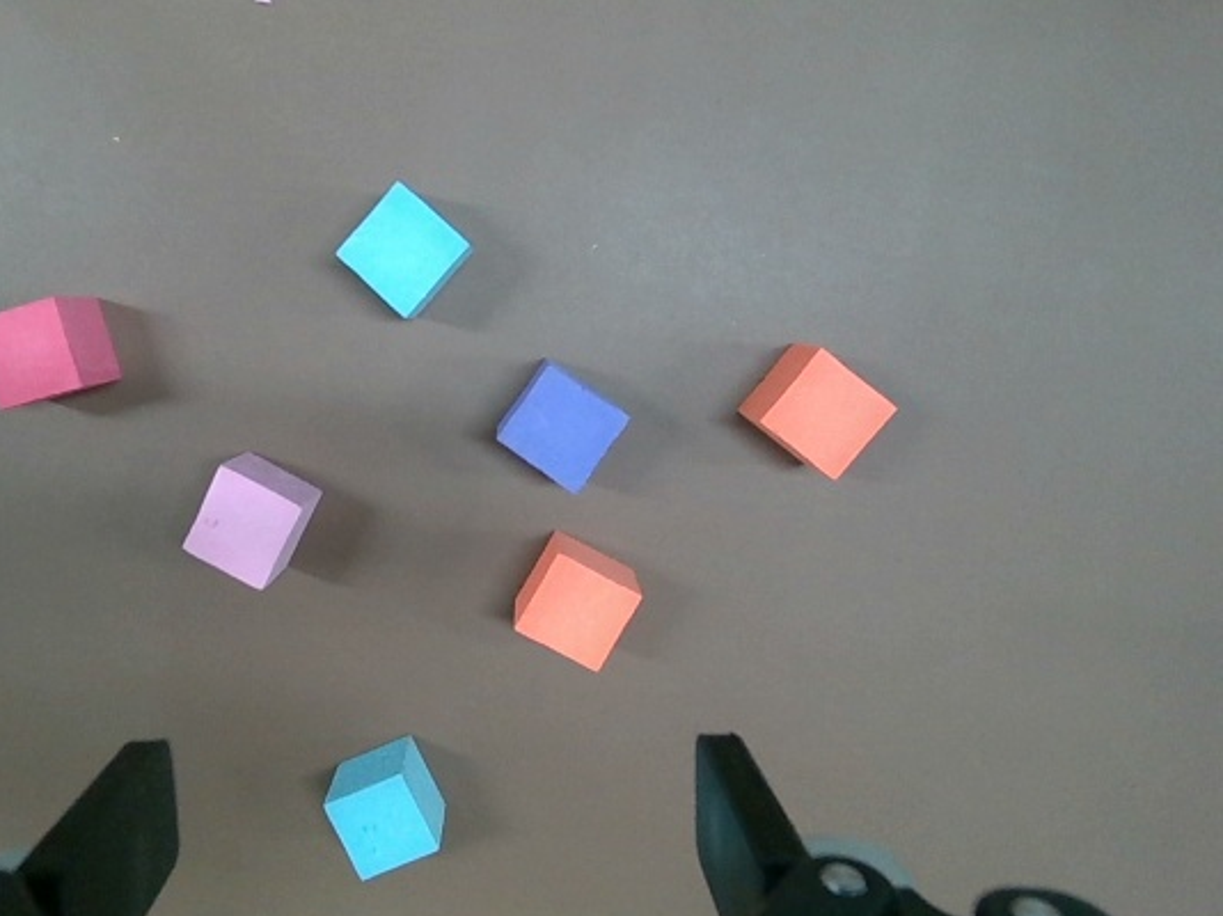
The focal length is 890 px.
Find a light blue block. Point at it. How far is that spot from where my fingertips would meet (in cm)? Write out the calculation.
Where the fingertips would meet: pixel (436, 747), depth ≈ 16.4 cm
Light blue block: pixel (385, 804), depth ≈ 59.2 cm
Ahead = object depth − fingertip depth = 59.2 − 16.4 = 42.8 cm
Right of the fingertips ≈ -6.2 cm
Down from the fingertips ≈ 19.5 cm
Total distance = √(ahead² + right² + down²) = √(42.8² + (-6.2)² + 19.5²) = 47.4 cm
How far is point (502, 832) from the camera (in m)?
0.650
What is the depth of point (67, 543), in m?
0.637
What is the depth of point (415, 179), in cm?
59.3
